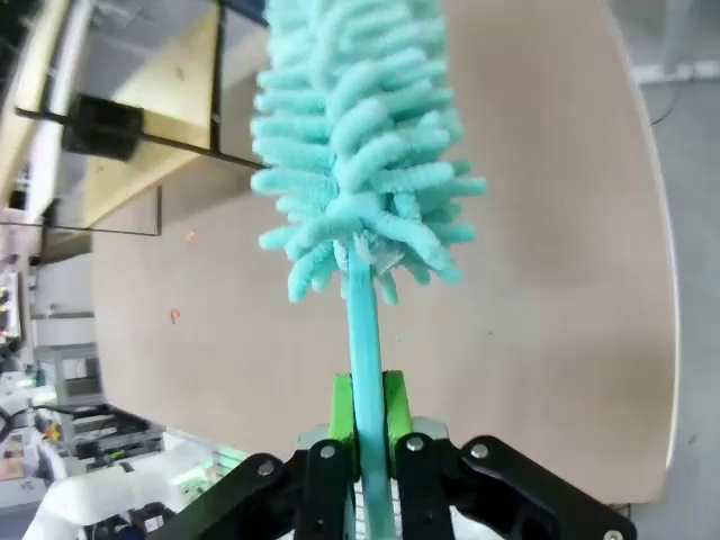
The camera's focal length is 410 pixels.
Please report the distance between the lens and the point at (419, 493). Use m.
Close to 0.088 m.
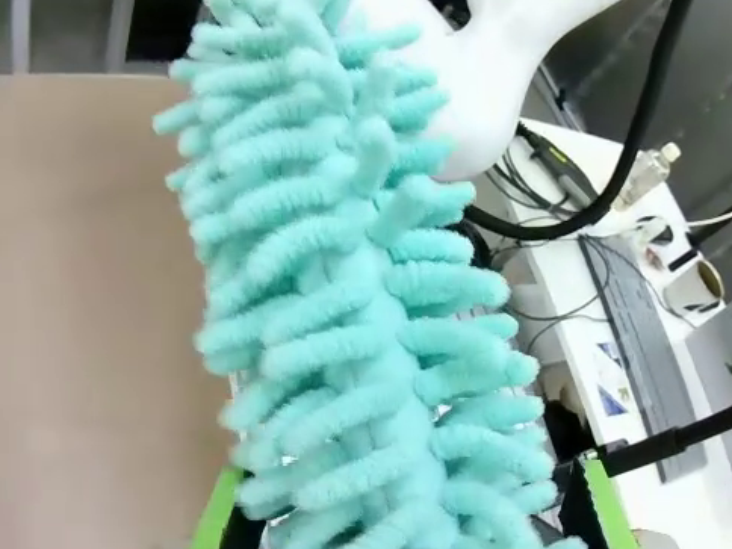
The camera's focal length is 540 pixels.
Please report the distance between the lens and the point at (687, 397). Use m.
Close to 0.758 m.
